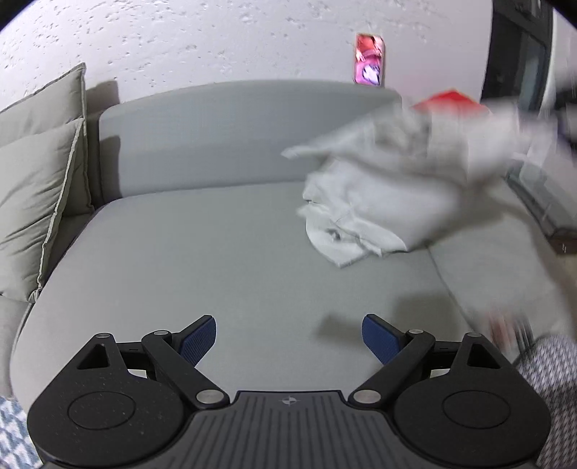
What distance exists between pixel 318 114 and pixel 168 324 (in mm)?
559

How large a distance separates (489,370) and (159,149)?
747 mm

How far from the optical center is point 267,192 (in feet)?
1.963

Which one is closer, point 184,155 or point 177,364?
point 177,364

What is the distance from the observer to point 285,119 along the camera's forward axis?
59.2 cm

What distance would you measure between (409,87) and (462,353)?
32.81 inches

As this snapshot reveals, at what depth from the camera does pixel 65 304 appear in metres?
0.362

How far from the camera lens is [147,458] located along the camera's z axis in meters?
0.037

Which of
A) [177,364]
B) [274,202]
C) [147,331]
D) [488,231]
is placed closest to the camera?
[177,364]

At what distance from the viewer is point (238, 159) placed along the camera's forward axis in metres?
0.625

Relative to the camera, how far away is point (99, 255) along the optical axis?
45.7cm

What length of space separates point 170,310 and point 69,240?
41.3cm

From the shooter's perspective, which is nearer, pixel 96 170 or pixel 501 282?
pixel 501 282

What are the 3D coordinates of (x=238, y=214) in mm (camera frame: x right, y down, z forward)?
(-103, -86, 537)

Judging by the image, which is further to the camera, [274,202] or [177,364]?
[274,202]

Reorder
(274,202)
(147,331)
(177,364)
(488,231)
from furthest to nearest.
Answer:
(274,202) > (488,231) > (147,331) > (177,364)

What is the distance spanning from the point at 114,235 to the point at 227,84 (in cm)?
46.0

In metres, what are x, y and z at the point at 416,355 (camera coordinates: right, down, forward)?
(0.043, 0.033, 0.079)

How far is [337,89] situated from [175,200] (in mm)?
480

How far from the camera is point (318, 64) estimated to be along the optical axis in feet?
1.971

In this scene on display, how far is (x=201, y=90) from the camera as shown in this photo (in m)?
0.563

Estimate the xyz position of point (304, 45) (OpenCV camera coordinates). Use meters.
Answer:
(0.041, -0.569, 0.562)

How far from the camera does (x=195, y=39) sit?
527 millimetres
